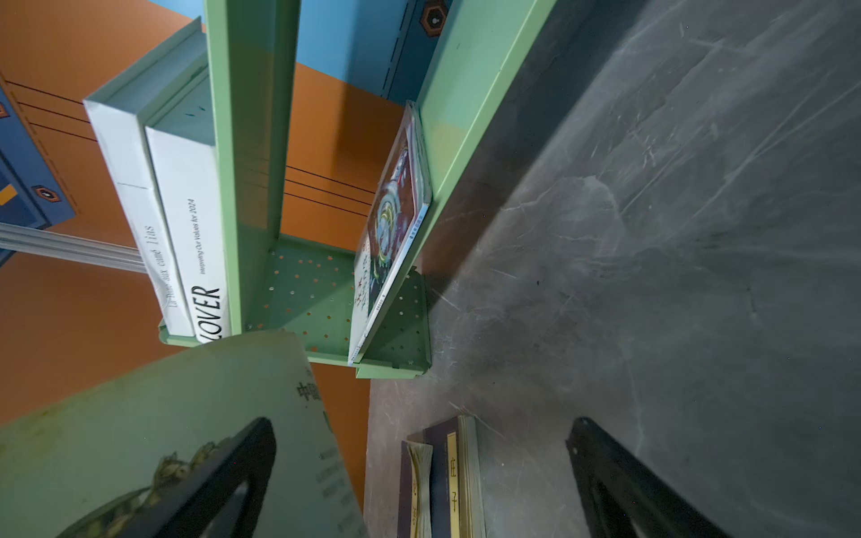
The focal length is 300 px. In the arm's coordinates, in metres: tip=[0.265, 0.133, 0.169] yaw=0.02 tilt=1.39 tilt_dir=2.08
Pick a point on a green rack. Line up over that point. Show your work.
Green rack: pixel (288, 275)
Spot straight below the gripper: (737, 453)
Error right in the image ~ -0.354 m
Error up in the image ~ 0.237 m
Image right, in the arm's axes = (cos(yaw), sin(yaw)) = (cos(0.02), sin(0.02)) = (1.000, 0.020)
Image up, in the arm's axes = (-sin(yaw), cos(yaw)) = (-0.020, 1.000)
Move = error right * image right + error up * image up = -0.354 * (1.000, 0.020) + 0.237 * (-0.020, 1.000) = (-0.359, 0.230) m
Goal = tip + move = (0.265, 0.133) + (-0.359, 0.230) = (-0.094, 0.363) m
Distance to move = sqrt((-0.359)**2 + 0.230**2) = 0.426 m
Lined up already (within 0.02 m)? 0.426 >= 0.02, so no
